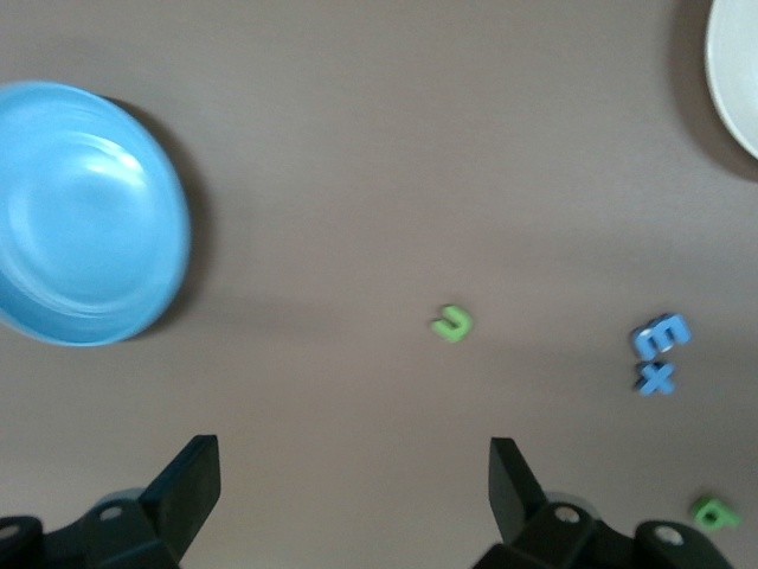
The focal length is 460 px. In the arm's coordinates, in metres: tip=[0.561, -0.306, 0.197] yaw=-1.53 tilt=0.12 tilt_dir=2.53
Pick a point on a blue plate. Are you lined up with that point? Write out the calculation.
Blue plate: pixel (82, 215)
Going straight down, the gripper lands at: (388, 320)
Gap right in the picture ≈ -0.242 m
Gap up in the picture ≈ 0.089 m
Picture right, in the arm's axes = (cos(yaw), sin(yaw)) = (cos(-1.53), sin(-1.53)) = (0.041, -0.999)
Picture up, in the arm's axes = (-sin(yaw), cos(yaw)) = (0.999, 0.041)
Move = gap right × picture right + gap up × picture up = -0.242 × (0.041, -0.999) + 0.089 × (0.999, 0.041) = (0.079, 0.245) m
Target = tip + move = (0.561, -0.306) + (0.079, 0.245) = (0.640, -0.061) m
Length of the move = √(0.079² + 0.245²) = 0.257 m
Lined up (within 0.02 m)? 0.257 ≥ 0.02, so no
